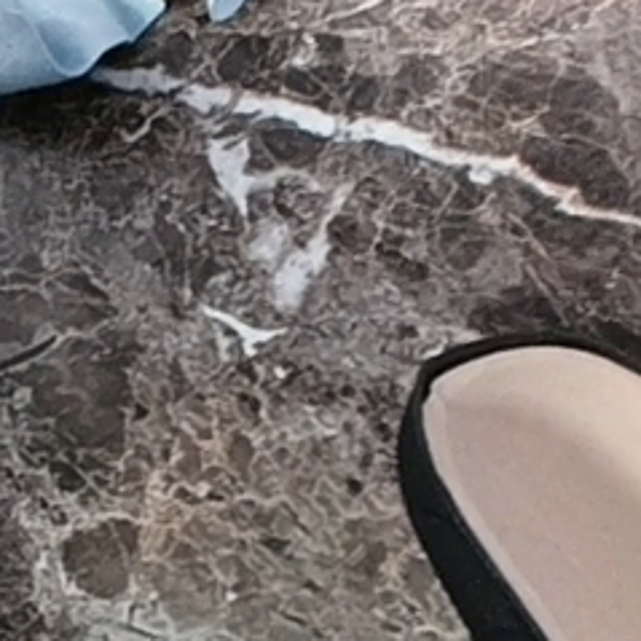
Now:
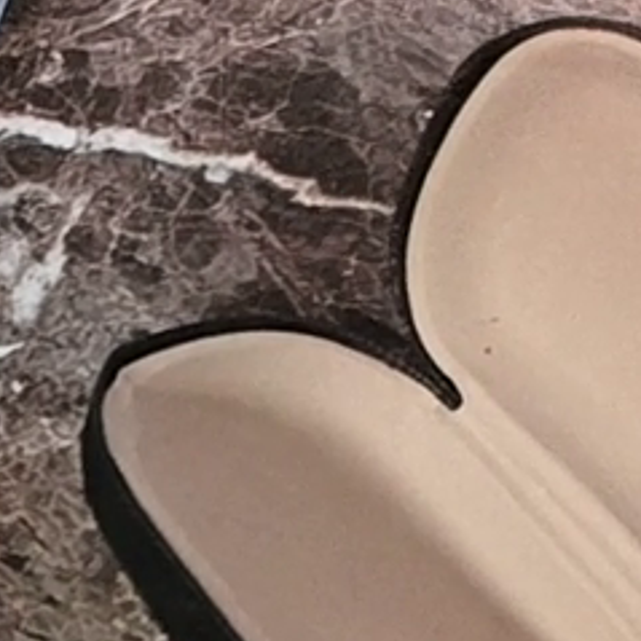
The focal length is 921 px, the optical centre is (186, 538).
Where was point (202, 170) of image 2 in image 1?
[466, 169]
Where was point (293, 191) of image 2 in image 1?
[557, 199]
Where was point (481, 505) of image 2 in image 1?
out of view
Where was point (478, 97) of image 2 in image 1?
out of view
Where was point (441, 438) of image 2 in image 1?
out of view
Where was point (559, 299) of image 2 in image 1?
out of view
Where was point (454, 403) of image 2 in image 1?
out of view
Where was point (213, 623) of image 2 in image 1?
out of view
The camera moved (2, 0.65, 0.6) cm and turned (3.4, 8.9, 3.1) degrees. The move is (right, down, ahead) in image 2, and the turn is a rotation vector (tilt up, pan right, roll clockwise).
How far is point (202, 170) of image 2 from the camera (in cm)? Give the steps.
Match in image 1: (466, 169)
Lens distortion: too large to triangulate
Estimated depth ≈ 15.8 cm
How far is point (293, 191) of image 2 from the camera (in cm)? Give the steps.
Match in image 1: (557, 199)
Lens distortion: too large to triangulate
Estimated depth ≈ 15.2 cm
